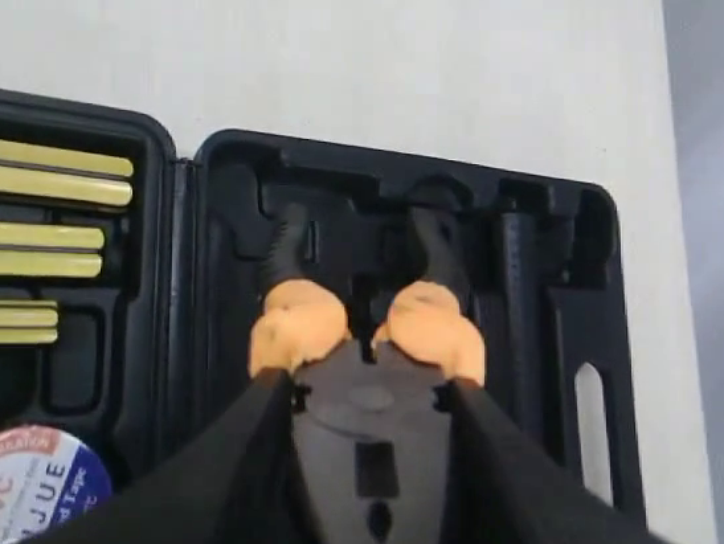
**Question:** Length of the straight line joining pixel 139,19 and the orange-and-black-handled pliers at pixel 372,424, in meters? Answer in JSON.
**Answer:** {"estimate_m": 0.224}

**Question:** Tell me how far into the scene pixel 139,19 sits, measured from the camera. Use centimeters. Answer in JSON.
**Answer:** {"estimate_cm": 26.0}

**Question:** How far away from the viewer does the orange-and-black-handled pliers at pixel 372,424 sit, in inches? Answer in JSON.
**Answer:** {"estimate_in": 3.8}

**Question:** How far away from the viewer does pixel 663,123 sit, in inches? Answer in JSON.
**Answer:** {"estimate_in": 15.7}

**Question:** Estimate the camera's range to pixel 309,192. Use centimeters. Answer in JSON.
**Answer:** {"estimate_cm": 27.0}

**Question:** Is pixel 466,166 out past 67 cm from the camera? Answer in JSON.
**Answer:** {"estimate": false}

